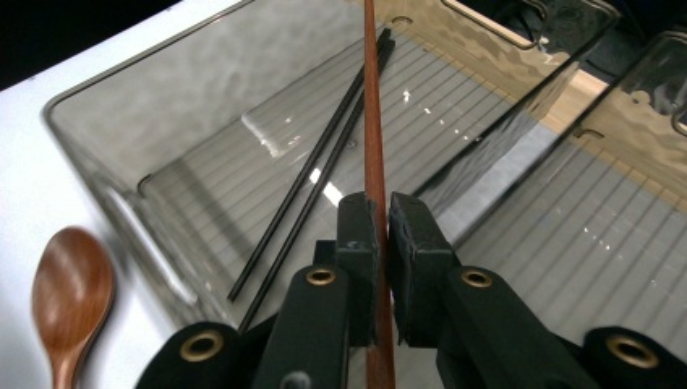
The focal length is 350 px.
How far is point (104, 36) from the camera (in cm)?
31.6
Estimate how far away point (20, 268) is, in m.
0.209
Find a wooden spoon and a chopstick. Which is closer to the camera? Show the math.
Wooden spoon: pixel (75, 276), depth ≈ 18.5 cm
Chopstick: pixel (352, 94), depth ≈ 25.8 cm
Comparison: 18.5 < 25.8
Closer: wooden spoon
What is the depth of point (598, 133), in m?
0.232
